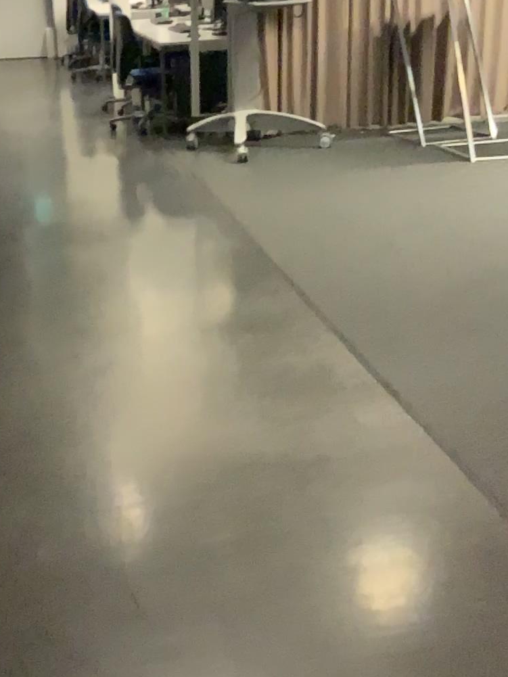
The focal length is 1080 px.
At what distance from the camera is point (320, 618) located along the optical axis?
2.51 metres

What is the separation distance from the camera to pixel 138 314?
4.48 meters

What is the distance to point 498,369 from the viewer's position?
3.93 m

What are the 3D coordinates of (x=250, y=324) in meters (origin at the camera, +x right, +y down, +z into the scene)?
(-0.02, -0.06, 4.37)

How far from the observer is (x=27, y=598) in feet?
8.41

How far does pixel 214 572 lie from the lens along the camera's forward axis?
106 inches

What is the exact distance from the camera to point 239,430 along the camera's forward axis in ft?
11.3

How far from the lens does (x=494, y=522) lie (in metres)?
2.92

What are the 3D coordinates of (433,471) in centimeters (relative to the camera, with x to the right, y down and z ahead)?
(52, 39, 320)

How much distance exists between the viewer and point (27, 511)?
2.95 metres

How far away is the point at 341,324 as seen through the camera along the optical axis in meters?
4.38
